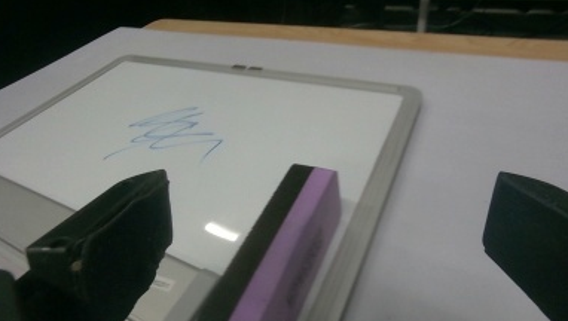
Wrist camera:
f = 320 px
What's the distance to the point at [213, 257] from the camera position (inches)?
The camera is 8.9 in from the point at [213, 257].
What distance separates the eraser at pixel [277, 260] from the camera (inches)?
Looks like 6.0 in.
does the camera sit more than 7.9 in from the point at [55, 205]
yes
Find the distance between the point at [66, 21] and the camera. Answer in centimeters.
72.0 cm, roughly.
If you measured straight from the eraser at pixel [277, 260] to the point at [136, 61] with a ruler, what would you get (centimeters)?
It comes to 44.4 cm.
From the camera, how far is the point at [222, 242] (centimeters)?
Approximately 23.4 cm.
